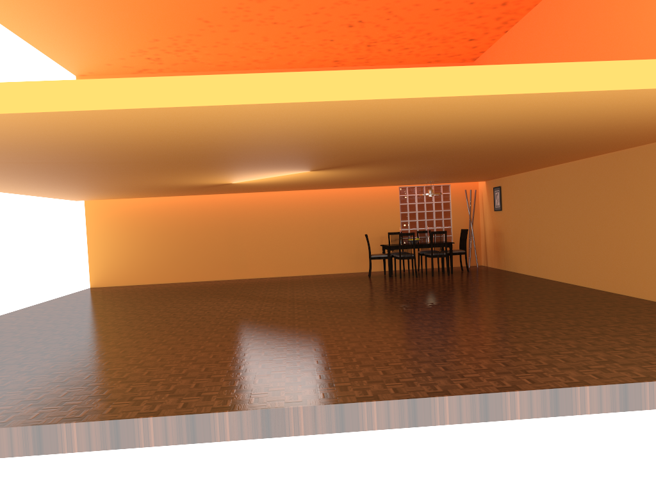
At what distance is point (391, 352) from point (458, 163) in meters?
3.60

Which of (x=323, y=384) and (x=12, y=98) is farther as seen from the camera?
(x=323, y=384)

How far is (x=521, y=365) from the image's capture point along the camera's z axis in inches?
152

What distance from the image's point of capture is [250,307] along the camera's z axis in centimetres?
739

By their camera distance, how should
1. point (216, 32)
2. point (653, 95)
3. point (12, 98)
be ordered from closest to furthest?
point (12, 98) < point (653, 95) < point (216, 32)

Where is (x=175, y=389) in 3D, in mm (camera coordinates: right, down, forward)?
(-997, 938, 3706)

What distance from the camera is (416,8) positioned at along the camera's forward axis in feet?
28.0

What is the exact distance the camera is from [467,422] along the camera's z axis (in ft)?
10.8

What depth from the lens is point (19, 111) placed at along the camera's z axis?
10.1ft

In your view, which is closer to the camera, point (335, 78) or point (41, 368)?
point (335, 78)

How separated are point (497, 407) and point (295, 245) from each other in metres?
8.50

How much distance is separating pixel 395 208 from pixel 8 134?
28.6 feet

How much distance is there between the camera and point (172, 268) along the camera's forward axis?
11.4 meters

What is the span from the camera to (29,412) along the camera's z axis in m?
3.38

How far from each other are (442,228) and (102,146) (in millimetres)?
8486

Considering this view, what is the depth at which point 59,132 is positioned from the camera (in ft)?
12.2

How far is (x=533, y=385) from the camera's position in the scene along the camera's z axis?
134 inches

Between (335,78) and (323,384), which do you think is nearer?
(335,78)

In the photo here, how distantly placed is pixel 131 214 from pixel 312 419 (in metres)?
9.13

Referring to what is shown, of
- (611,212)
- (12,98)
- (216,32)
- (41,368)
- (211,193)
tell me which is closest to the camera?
(12,98)

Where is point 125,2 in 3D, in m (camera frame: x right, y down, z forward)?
(-2.76, -3.33, 7.76)

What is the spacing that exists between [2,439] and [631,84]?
13.4ft

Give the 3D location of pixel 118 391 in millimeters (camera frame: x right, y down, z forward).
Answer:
(-1374, 957, 3732)
